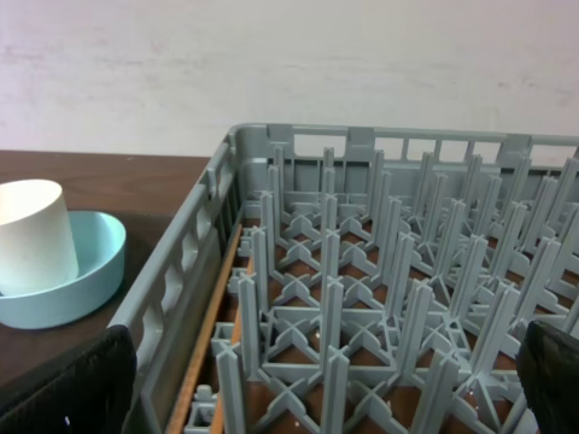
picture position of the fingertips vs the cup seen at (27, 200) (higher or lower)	Lower.
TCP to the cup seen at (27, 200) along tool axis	21.9 cm.
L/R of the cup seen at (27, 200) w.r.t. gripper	Left.
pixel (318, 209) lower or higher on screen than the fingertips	Higher.
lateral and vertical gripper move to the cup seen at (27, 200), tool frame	24.0 cm left, 4.9 cm down.
